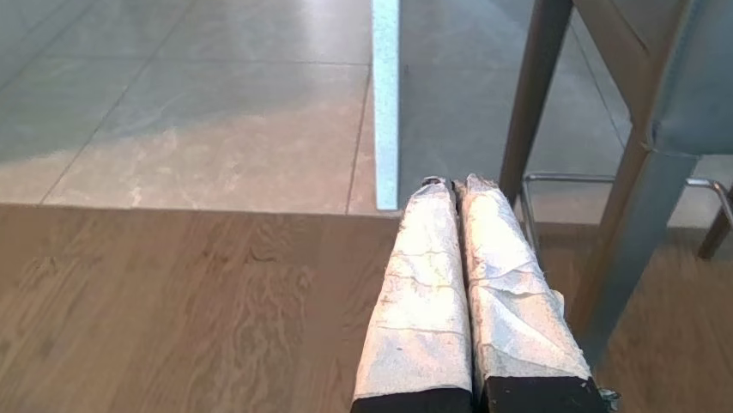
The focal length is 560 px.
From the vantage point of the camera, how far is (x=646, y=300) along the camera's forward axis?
93.3 cm

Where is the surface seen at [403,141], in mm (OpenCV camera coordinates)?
(91, -149, 1286)

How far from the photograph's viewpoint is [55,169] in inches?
48.53

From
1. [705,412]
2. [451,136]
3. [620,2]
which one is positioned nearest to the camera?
[620,2]

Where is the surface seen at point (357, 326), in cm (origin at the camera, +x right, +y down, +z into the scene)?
(-1.1, 19.8, 91.3)

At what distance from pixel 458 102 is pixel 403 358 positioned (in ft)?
4.512

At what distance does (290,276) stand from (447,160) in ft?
1.497

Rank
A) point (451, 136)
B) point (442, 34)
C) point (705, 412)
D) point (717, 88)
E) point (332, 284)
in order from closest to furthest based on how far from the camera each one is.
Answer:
point (717, 88) → point (705, 412) → point (332, 284) → point (451, 136) → point (442, 34)

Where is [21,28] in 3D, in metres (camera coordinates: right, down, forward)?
(-0.905, -0.467, 1.546)

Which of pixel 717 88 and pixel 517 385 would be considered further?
pixel 717 88

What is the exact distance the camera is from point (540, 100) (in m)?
0.831

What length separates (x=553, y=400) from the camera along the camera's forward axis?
7.3cm

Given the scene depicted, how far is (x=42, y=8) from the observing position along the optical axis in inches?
64.03

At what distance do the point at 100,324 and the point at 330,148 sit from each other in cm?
58.3

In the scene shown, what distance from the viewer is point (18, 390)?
2.797ft

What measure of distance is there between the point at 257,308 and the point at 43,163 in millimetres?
650

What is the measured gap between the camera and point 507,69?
5.017ft

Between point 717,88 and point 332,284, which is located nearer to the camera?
point 717,88

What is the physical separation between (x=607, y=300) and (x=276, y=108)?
106.4 centimetres

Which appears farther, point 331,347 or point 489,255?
point 331,347

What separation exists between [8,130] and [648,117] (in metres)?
1.422

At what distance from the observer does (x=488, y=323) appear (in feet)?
0.276

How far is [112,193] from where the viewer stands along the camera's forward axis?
3.841ft
